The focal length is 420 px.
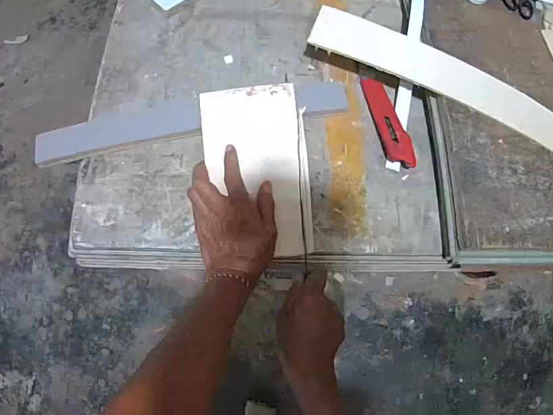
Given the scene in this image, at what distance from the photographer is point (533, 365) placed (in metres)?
1.17

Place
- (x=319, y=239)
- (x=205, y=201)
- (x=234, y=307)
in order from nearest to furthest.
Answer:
(x=234, y=307), (x=205, y=201), (x=319, y=239)

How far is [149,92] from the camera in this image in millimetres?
501

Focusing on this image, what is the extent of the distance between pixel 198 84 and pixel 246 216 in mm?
201

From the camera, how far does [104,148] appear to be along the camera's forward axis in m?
0.47

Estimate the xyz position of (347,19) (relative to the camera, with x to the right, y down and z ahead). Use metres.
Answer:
(0.091, -0.241, 0.491)

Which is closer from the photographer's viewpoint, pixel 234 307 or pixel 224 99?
pixel 234 307

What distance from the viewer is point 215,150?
426 mm

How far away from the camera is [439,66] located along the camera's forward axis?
18.85 inches

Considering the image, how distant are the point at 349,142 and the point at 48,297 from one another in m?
1.10

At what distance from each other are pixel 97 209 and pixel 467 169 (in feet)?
1.39

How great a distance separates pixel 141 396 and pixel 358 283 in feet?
3.38

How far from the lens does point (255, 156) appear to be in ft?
1.42

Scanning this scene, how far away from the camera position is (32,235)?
1213 millimetres

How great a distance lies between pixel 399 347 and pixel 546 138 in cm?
89.2

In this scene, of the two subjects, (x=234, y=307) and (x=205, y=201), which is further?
(x=205, y=201)

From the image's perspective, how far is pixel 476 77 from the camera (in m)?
0.48

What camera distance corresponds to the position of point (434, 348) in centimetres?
118.4

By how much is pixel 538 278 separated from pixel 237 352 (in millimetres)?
1078

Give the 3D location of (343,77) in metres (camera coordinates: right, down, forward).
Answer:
(0.088, -0.171, 0.525)

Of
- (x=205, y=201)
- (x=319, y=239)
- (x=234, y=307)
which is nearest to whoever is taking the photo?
(x=234, y=307)

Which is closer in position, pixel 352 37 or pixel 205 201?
pixel 205 201

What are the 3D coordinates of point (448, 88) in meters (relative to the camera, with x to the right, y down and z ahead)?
(0.211, -0.148, 0.466)
